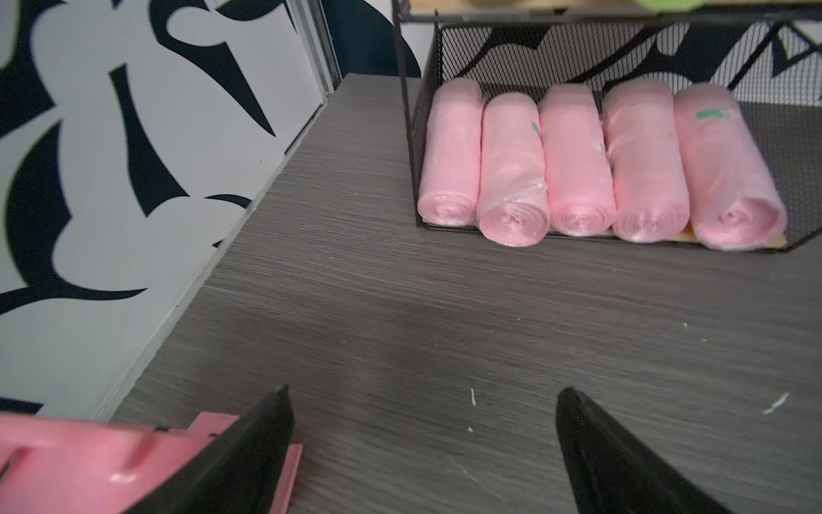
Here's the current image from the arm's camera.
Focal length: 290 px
[INFO] left-right and up-down from the gripper axis to the pink alarm clock seen at (88, 462) (centimeters): 9.6 left and 0.2 down
[INFO] required lateral move for the pink rolls seen at (579, 164): right
[INFO] Image-frame vertical shift to point the gripper at the pink rolls seen at (579, 164): up
